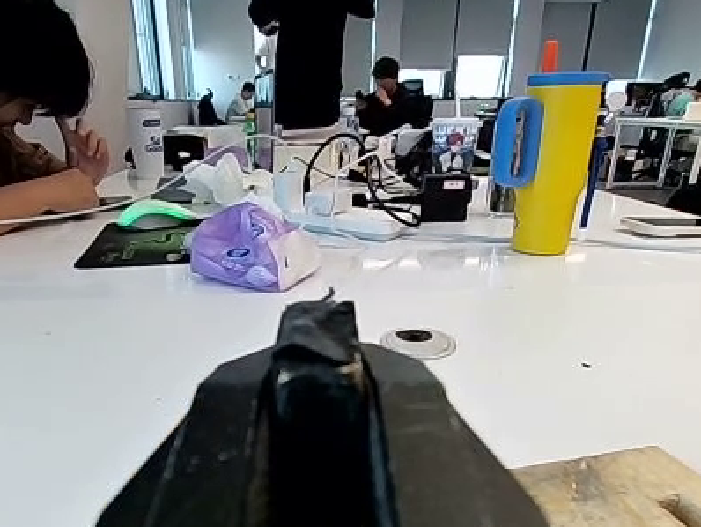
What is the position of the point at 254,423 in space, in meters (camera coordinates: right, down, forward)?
(-0.013, 0.021, 0.068)

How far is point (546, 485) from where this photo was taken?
20.0 cm

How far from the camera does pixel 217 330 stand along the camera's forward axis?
15.78 inches

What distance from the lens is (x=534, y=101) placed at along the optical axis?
64.1cm

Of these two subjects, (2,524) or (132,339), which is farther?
(132,339)

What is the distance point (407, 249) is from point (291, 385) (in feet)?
1.91

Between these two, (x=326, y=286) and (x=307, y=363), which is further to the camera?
(x=326, y=286)

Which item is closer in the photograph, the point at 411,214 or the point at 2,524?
the point at 2,524

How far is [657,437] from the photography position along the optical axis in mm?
280

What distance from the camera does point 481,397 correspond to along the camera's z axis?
315 millimetres

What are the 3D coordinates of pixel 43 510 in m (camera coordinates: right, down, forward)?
(-0.130, 0.104, 0.209)

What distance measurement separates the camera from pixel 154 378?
0.32m

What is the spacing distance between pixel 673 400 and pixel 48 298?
0.48 m

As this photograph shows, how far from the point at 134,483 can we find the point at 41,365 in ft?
1.09

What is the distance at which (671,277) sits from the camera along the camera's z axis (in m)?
0.56

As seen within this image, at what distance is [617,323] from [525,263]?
0.17 metres

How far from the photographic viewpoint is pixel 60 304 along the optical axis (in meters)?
0.45

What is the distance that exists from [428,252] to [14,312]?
1.413 ft

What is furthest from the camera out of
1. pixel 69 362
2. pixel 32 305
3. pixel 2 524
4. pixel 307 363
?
pixel 32 305

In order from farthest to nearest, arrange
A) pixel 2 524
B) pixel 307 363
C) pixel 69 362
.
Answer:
pixel 69 362 > pixel 2 524 > pixel 307 363

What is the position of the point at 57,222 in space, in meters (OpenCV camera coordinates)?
(-0.442, -0.061, 0.789)

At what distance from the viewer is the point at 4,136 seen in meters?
0.93

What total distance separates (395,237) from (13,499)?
1.814ft
